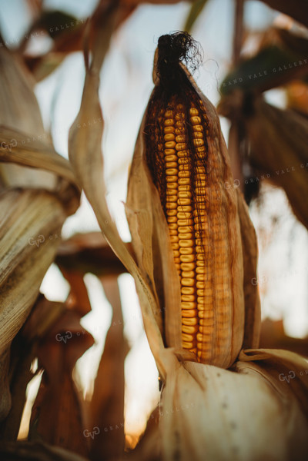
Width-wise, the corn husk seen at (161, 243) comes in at 2.6 inches.
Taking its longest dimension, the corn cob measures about 7.1 inches.
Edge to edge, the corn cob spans 1.6 inches.
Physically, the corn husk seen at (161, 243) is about 7.8 inches in length.
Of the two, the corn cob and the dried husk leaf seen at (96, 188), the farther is the dried husk leaf.
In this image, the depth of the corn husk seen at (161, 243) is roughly 10.2 inches.
